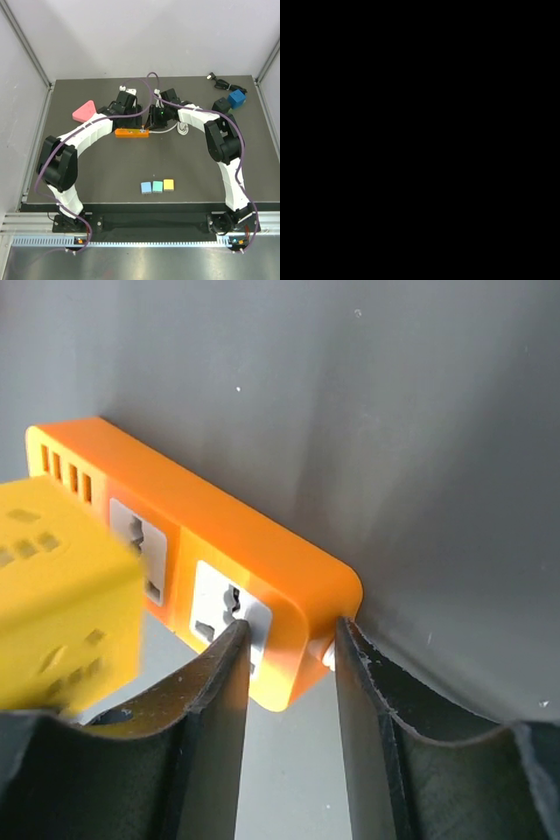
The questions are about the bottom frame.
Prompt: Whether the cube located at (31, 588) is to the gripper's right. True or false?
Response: False.

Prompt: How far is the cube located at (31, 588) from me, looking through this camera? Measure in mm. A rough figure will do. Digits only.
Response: 118

